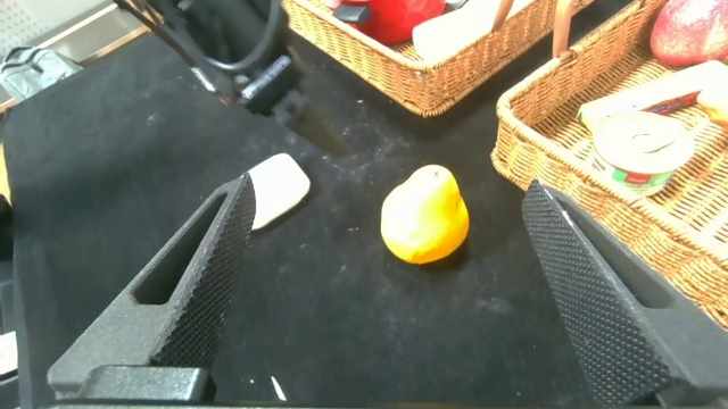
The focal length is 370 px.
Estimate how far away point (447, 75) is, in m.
0.385
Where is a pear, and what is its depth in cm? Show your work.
Location: (424, 214)
Edges: (382, 238), (462, 198)
Size in pixels = sqrt((462 - 382)^2 + (238 - 198)^2) = 89 px
True size ≈ 7.2 cm
Distance = focal length * true size / size in pixels = 370 * 7.2 / 89 = 29.9 cm
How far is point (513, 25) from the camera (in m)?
0.396
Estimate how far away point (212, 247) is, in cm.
9.4
